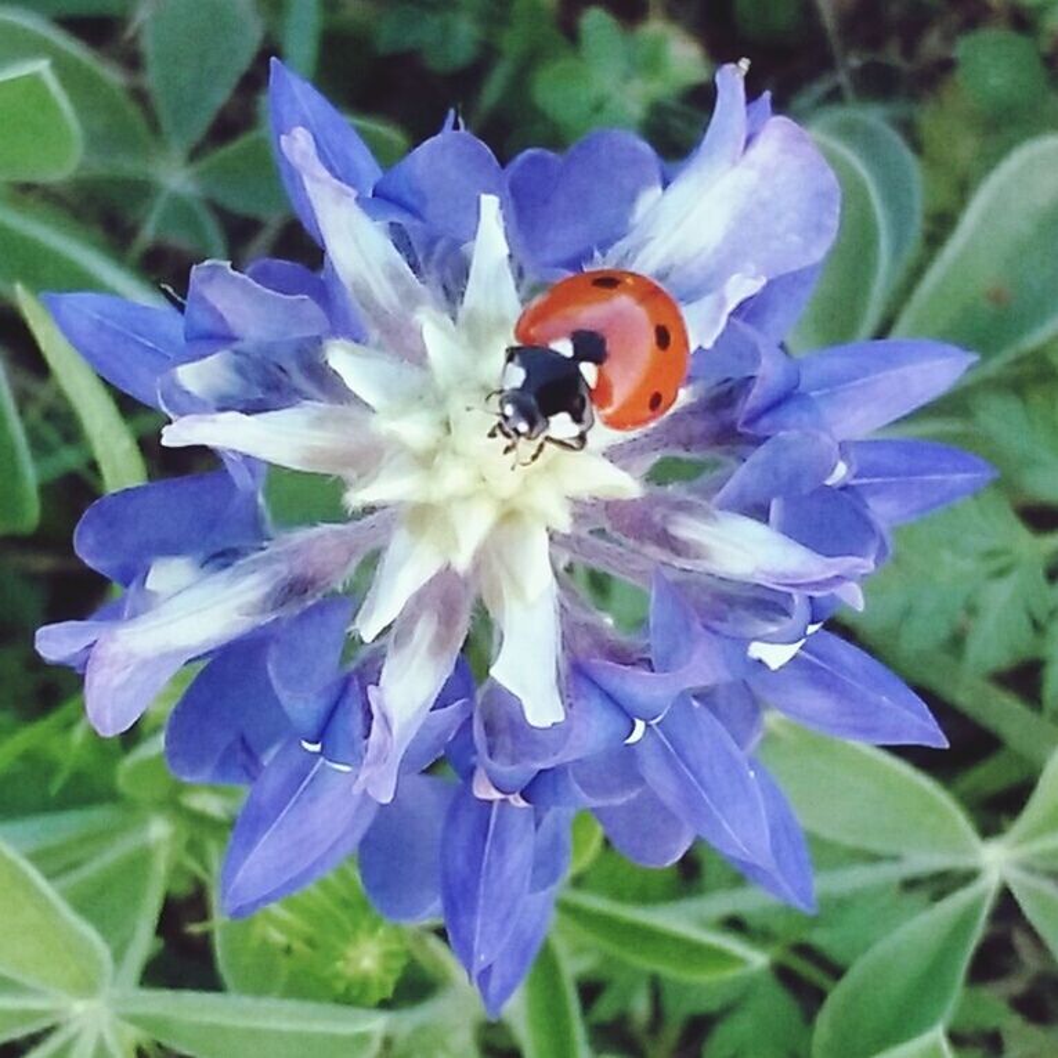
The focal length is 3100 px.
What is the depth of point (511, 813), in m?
0.12
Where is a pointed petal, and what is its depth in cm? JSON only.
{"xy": [215, 617], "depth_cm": 10.6}
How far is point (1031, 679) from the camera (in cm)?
16.2
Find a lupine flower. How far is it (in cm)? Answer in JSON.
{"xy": [501, 527], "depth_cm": 10.7}
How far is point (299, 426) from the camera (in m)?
0.10
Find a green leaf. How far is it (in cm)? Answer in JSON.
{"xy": [862, 227], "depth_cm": 14.9}
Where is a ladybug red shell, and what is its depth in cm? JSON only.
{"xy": [623, 336], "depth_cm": 10.2}
